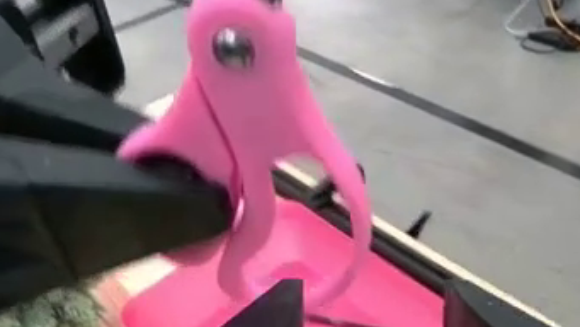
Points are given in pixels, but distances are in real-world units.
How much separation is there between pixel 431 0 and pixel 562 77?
1.032m

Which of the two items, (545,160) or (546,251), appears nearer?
(546,251)

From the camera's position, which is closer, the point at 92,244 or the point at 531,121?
the point at 92,244

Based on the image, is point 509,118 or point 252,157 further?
point 509,118

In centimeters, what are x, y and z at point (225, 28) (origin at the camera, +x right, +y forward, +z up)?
(-1.0, 8.8, 2.1)

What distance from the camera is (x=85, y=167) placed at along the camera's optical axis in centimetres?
11.2

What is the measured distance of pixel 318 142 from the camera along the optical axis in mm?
98

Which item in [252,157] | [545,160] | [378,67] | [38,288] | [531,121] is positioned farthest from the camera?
[378,67]

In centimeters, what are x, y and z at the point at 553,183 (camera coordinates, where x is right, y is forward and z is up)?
(91.9, 187.6, -6.8)

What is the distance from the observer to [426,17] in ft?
9.955

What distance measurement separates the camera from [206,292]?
1.609 ft

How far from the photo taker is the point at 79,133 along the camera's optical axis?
0.415ft

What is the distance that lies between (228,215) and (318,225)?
0.390 meters

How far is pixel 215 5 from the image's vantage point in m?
0.087

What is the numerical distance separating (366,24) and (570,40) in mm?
1032

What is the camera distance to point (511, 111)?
7.406 ft

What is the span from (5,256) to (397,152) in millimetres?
2022

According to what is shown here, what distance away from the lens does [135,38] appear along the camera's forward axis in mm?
3177

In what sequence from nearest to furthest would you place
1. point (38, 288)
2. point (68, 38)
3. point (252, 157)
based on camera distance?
point (252, 157)
point (38, 288)
point (68, 38)

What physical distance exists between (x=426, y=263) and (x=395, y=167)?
4.999ft

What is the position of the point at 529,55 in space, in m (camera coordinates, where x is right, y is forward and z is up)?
(1.141, 2.610, 0.511)

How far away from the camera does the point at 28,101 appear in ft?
0.419
